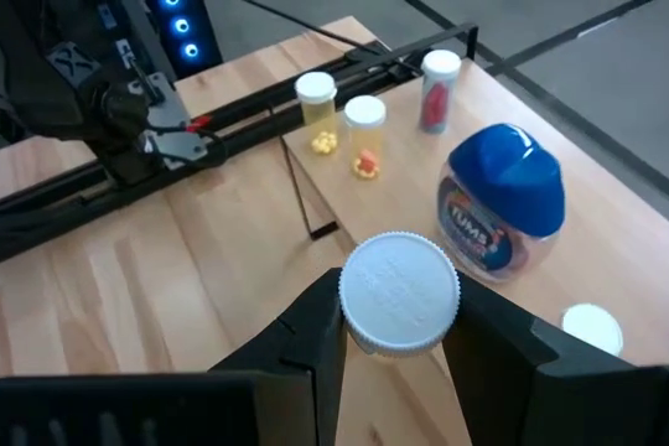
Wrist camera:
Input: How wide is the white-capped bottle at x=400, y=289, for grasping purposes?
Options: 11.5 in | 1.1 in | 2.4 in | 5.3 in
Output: 1.1 in
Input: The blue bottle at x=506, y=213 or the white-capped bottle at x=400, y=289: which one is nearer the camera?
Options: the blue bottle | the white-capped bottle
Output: the white-capped bottle
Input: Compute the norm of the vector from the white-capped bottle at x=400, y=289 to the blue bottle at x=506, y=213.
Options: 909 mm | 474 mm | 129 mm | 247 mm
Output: 129 mm
